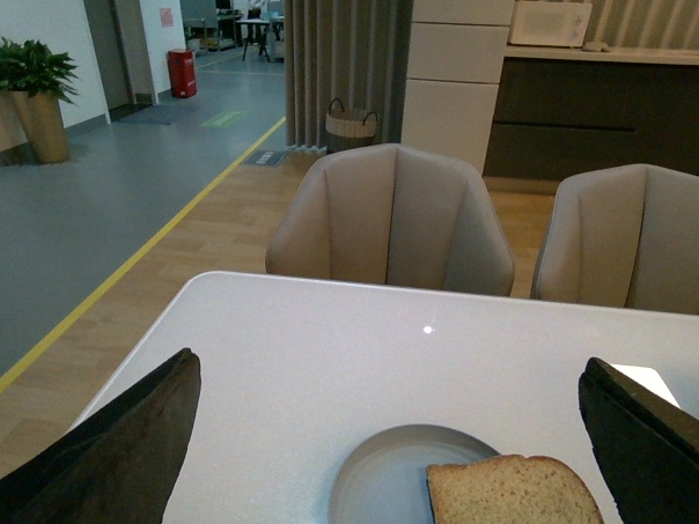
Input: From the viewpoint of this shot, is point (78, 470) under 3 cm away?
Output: Nope
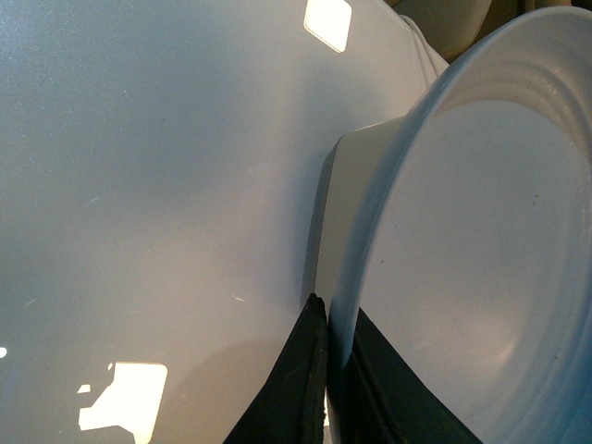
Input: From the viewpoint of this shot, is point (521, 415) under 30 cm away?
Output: Yep
